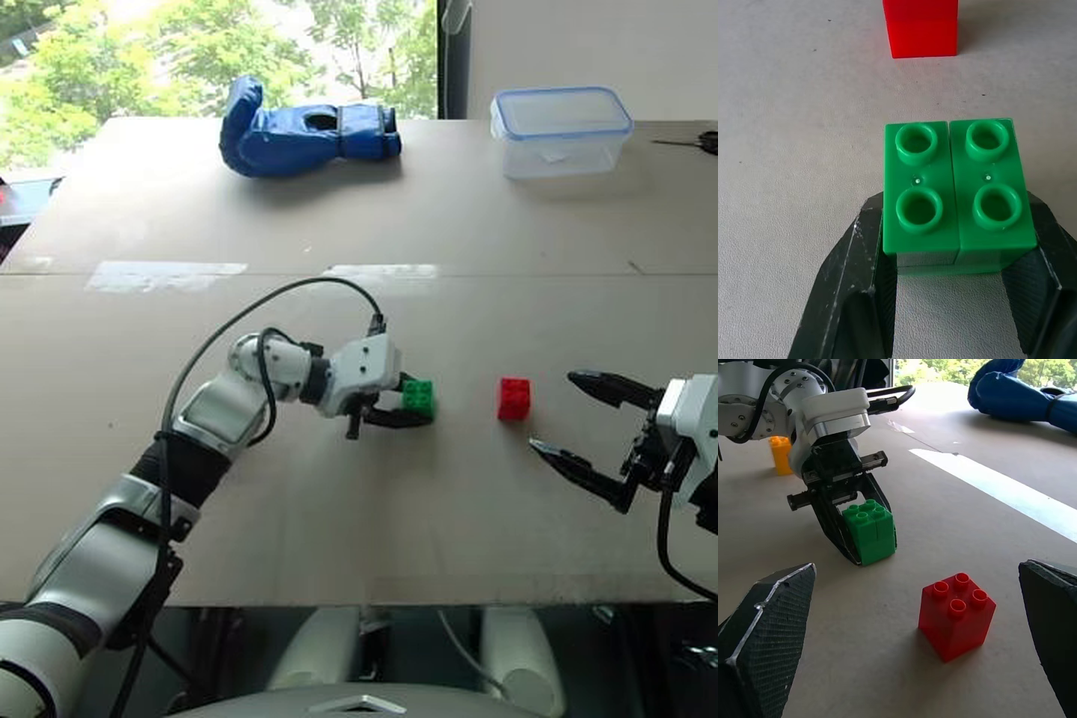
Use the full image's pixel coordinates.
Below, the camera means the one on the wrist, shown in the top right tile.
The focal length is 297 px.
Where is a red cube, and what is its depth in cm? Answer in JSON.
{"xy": [920, 29], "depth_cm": 13.8}
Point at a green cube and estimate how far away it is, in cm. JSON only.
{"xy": [959, 195], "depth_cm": 6.9}
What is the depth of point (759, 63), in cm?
15.7
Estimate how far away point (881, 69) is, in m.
0.149
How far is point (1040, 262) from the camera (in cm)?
6.3
